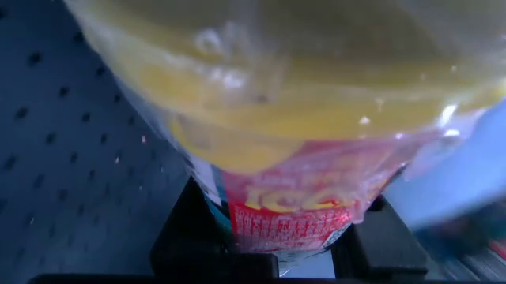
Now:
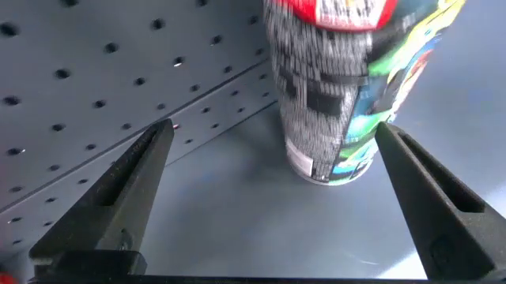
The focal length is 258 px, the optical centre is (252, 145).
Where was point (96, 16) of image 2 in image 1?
[63, 146]
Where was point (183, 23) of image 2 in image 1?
[119, 136]
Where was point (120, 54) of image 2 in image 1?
[78, 164]
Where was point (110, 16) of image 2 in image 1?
[72, 144]
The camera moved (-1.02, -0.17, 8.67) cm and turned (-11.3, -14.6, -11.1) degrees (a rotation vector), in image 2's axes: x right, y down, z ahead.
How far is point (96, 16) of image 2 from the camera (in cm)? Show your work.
Match in image 1: (63, 146)
Lens distortion: small
With the camera's turn undone = (63, 146) rotated by (11.3, 14.6, 11.1) degrees = (153, 71)
Parallax in x = 153 − 96 = 57 px
Pixels from centre = 153 − 252 = -99 px
Depth = (focal length × move right − pixels from centre × move ahead) / parallax = (258 × (-1.02) − (-99) × 8.67) / 57 = (-263.16 − (-858.33)) / 57 = 595.17 / 57 = 10.4 cm
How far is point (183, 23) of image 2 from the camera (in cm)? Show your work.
Match in image 1: (119, 136)
Lens distortion: small
With the camera's turn undone = (119, 136) rotated by (11.3, 14.6, 11.1) degrees = (199, 69)
Parallax in y = 69 − 23 = 46 px
Pixels from centre = 69 − 145 = -76 px
Depth = (focal length × move down − pixels from centre × move ahead) / parallax = (258 × (-0.17) − (-76) × 8.67) / 46 = (-43.86 − (-658.92)) / 46 = 615.06 / 46 = 13.4 cm
